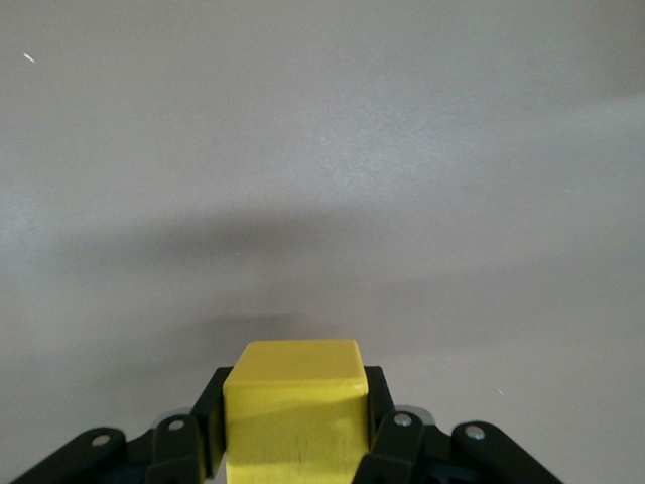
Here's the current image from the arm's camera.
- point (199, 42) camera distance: 23.0 cm
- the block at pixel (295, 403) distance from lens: 12.9 cm
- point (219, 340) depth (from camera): 25.2 cm
